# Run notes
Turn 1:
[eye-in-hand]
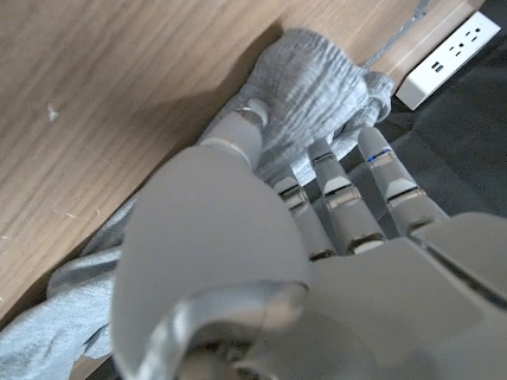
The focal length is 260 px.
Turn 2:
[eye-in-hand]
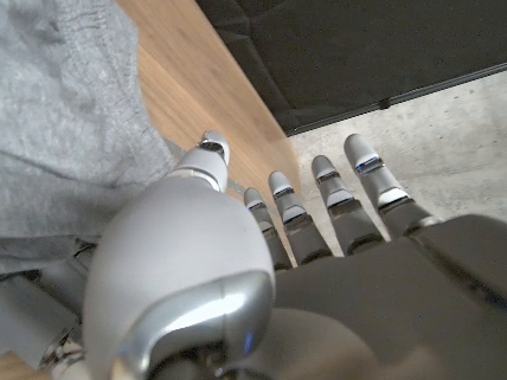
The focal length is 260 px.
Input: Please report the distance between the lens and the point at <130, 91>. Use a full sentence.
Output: The camera's distance to the point at <130, 91> comes out to 254 millimeters.
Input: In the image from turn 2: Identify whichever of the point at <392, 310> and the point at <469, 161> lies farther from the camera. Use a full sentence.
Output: Of the pair the point at <392, 310> and the point at <469, 161>, the one farther out is the point at <469, 161>.
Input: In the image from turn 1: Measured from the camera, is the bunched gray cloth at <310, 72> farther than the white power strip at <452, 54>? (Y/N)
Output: N
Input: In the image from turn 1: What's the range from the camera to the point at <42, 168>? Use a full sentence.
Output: The estimated depth of the point at <42, 168> from the camera is 104 millimeters.
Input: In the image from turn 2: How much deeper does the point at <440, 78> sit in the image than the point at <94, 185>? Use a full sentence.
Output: Behind the point at <94, 185>, at a greater camera distance, sits the point at <440, 78>, by 491 millimeters.
